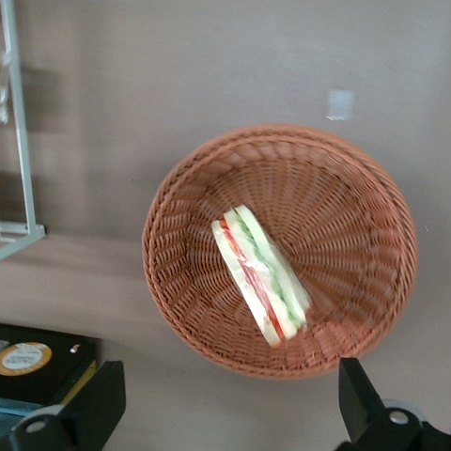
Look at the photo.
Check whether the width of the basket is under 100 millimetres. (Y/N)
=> N
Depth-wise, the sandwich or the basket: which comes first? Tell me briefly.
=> The sandwich, I think.
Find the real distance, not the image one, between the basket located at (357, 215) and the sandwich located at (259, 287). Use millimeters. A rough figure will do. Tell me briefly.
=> About 146 millimetres.
